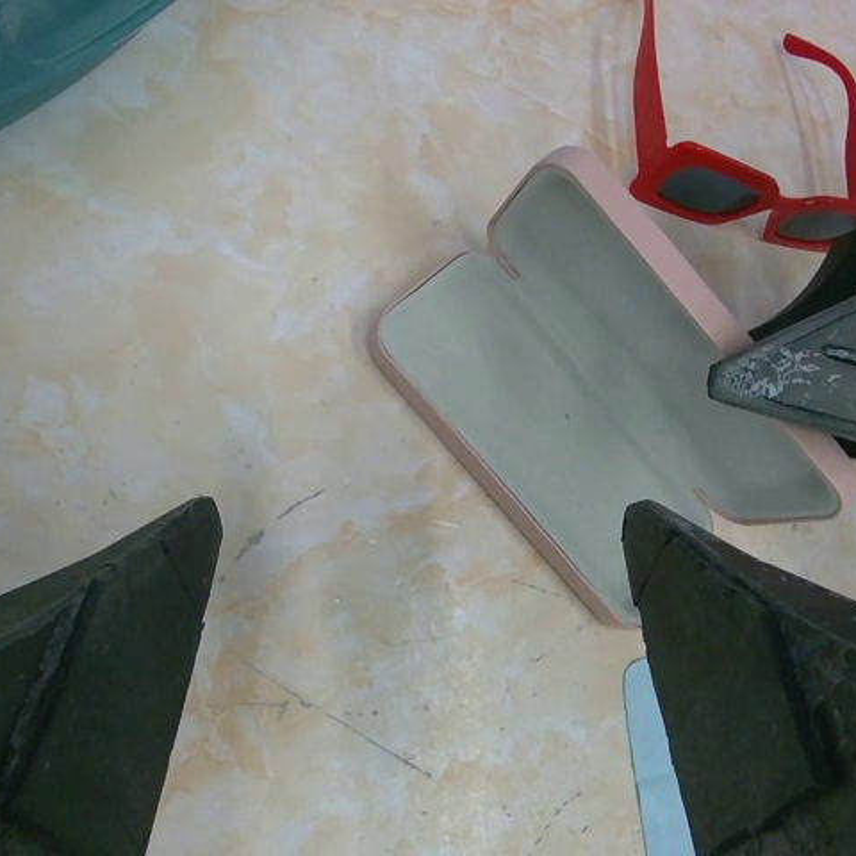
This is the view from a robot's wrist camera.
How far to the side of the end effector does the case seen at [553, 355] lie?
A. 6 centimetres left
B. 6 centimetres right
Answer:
B
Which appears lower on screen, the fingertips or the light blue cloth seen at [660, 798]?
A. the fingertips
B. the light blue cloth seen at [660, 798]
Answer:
B
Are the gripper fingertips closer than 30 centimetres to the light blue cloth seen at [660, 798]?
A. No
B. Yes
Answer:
B
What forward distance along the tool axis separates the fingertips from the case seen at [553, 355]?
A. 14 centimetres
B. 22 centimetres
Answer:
A
